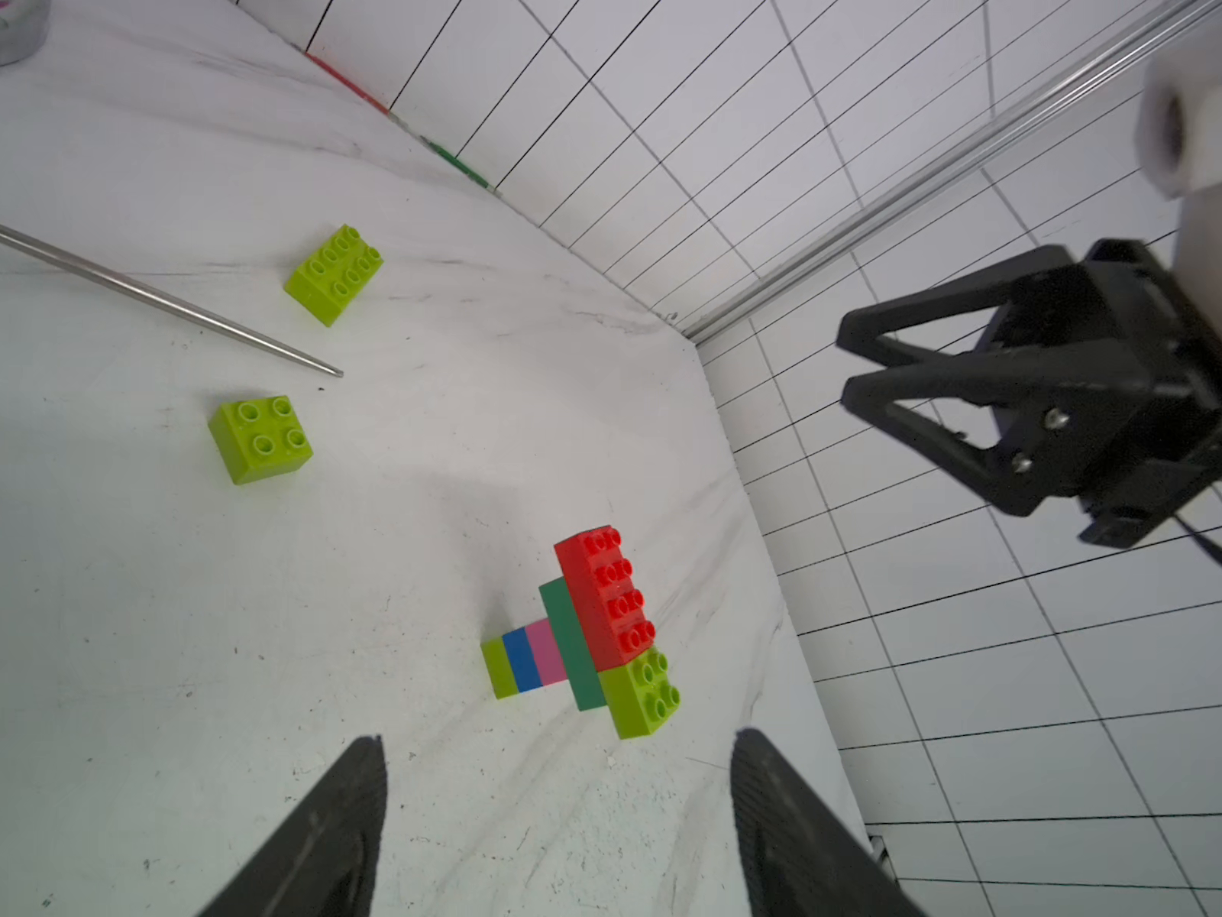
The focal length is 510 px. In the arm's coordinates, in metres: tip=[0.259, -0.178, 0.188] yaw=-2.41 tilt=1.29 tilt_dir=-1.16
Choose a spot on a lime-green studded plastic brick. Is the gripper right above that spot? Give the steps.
Lime-green studded plastic brick: pixel (331, 278)
Spot straight below the gripper: (197, 825)
Gap right in the picture ≈ -0.035 m (measured in the arm's xy plane; from this camera angle, the point appears right of the landing spot)
Gap up in the picture ≈ 0.261 m
Picture right, in the arm's axes = (cos(yaw), sin(yaw)) = (cos(-2.41), sin(-2.41)) = (-0.744, -0.668)
Picture up, in the arm's axes = (-sin(yaw), cos(yaw)) = (0.668, -0.744)
Move = gap right · picture right + gap up · picture up = -0.035 · (-0.744, -0.668) + 0.261 · (0.668, -0.744) = (0.200, -0.171) m
Goal = tip + move = (0.259, -0.178) + (0.200, -0.171) = (0.459, -0.349) m
Length of the move = √(0.200² + (-0.171)²) = 0.263 m
Lined up (within 0.02 m)? 0.263 ≥ 0.02, so no
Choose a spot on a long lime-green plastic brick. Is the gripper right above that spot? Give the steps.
Long lime-green plastic brick: pixel (641, 695)
Spot straight below the gripper: (197, 825)
Gap right in the picture ≈ 0.147 m
Gap up in the picture ≈ 0.053 m
Picture right, in the arm's axes = (cos(yaw), sin(yaw)) = (cos(-2.41), sin(-2.41)) = (-0.744, -0.668)
Picture up, in the arm's axes = (-sin(yaw), cos(yaw)) = (0.668, -0.744)
Move = gap right · picture right + gap up · picture up = 0.147 · (-0.744, -0.668) + 0.053 · (0.668, -0.744) = (-0.074, -0.138) m
Goal = tip + move = (0.259, -0.178) + (-0.074, -0.138) = (0.185, -0.316) m
Length of the move = √((-0.074)² + (-0.138)²) = 0.157 m
Lined up (within 0.02 m)? 0.157 ≥ 0.02, so no
